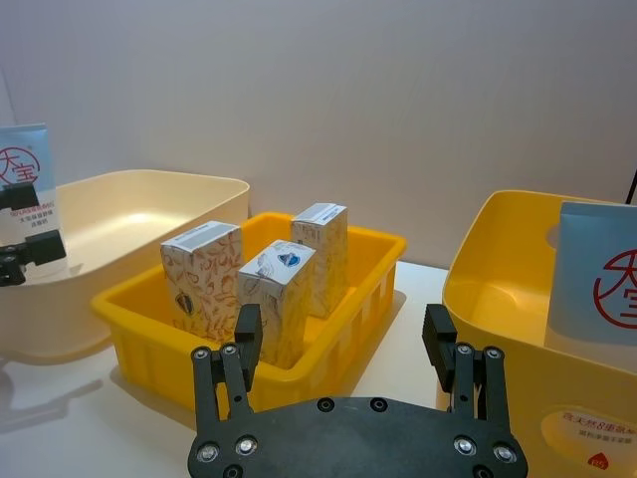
From the viewpoint of this photo, the spot at pixel x=249, y=55 is five hundred ten millimetres away.
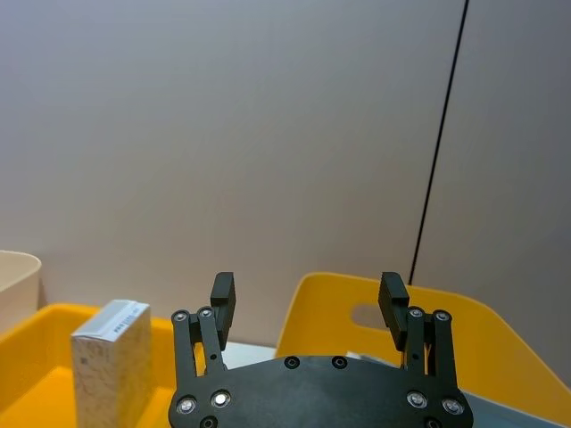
From the viewpoint of this photo, the spot at pixel x=445, y=394 is one hundred eight millimetres away.
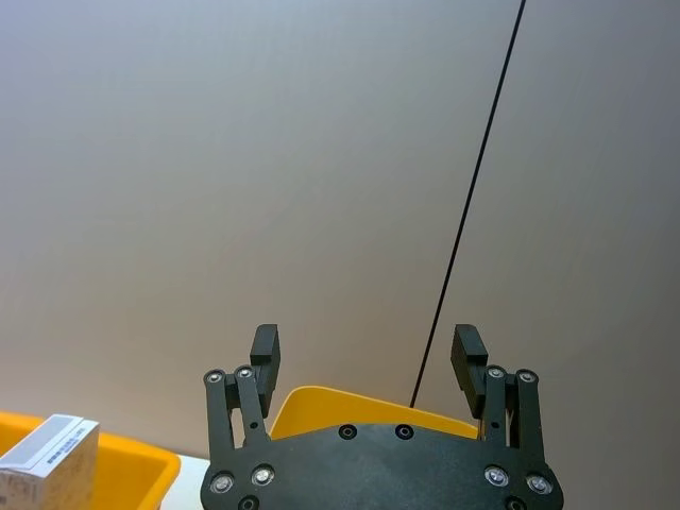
From the viewpoint of this photo, the spot at pixel x=163, y=452 is three hundred thirty-eight millimetres away.
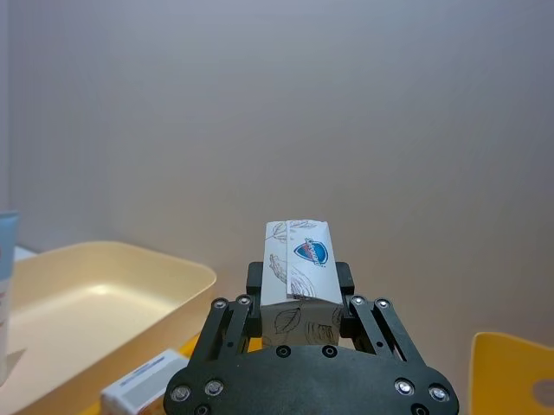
From the viewpoint of this photo, the spot at pixel x=114, y=29 is five hundred thirty-seven millimetres away.
